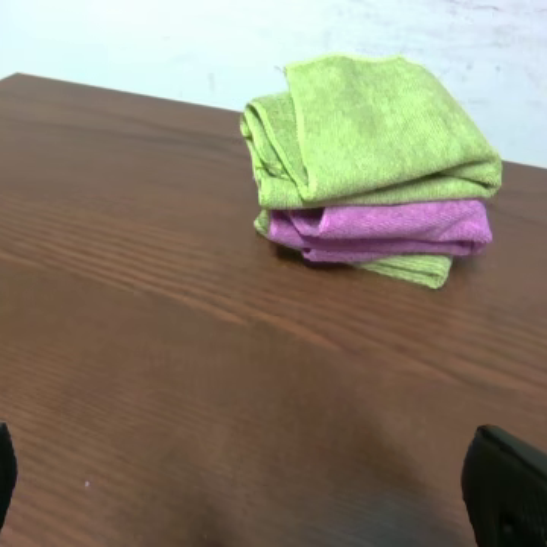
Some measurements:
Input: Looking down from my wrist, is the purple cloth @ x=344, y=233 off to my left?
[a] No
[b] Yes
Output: [a]
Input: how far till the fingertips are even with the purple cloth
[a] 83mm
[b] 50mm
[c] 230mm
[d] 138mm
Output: [c]
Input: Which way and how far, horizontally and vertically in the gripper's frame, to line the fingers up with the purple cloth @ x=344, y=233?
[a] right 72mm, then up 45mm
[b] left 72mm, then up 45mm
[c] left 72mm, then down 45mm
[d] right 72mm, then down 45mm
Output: [d]
